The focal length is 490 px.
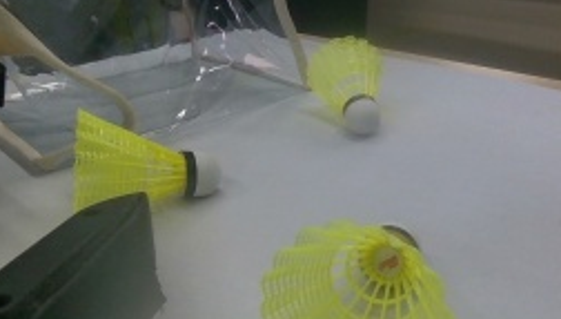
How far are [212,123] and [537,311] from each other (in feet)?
0.936

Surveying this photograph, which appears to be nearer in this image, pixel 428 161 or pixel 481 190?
pixel 481 190

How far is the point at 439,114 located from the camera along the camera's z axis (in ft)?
1.271

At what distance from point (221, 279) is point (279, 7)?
26.7 cm

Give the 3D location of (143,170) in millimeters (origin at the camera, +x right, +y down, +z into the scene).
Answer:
(-72, 6, 267)

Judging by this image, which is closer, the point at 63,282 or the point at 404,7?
the point at 63,282

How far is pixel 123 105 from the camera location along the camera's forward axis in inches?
13.89

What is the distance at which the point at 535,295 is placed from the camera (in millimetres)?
194

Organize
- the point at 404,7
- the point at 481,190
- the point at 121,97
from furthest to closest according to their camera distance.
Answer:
the point at 404,7 > the point at 121,97 > the point at 481,190

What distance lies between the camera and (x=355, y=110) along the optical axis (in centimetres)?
35.1

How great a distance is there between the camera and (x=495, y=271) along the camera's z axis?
8.30 inches

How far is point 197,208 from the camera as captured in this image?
28.4cm

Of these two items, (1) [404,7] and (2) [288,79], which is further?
(1) [404,7]

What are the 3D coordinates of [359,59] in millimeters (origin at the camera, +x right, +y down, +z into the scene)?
(64, -80, 384)

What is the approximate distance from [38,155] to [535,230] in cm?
31.5

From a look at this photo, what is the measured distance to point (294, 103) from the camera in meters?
0.435

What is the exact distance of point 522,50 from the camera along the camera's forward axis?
159.0cm

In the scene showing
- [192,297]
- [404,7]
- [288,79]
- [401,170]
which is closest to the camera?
[192,297]

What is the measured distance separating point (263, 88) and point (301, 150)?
15.0 cm

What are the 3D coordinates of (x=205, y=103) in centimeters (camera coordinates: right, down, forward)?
(-6.6, -5.0, 45.0)

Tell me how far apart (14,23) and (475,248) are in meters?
0.265

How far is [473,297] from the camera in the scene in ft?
0.646

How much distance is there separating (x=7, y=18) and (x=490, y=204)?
27.7cm
